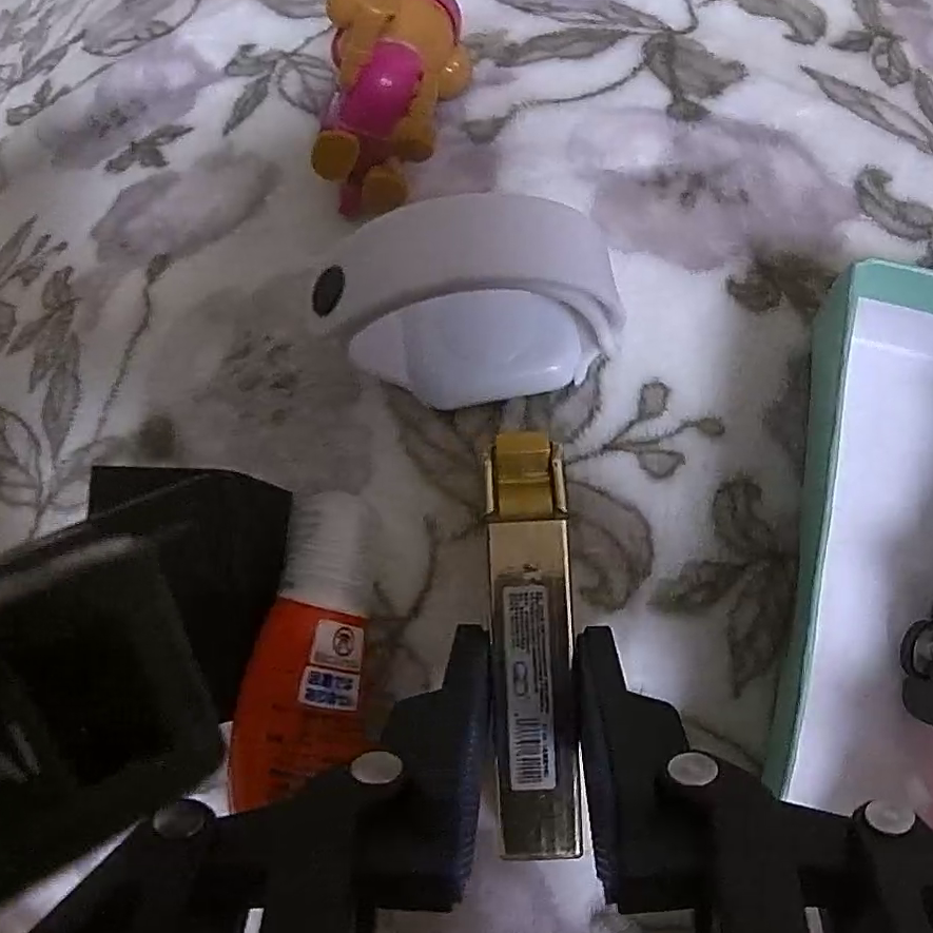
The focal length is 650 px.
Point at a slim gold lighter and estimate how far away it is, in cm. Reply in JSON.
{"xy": [533, 718], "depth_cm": 10.9}
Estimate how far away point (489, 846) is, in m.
0.123
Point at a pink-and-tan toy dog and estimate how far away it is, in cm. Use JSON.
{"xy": [399, 52], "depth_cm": 13.7}
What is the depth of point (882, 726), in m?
0.119
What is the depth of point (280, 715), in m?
0.111
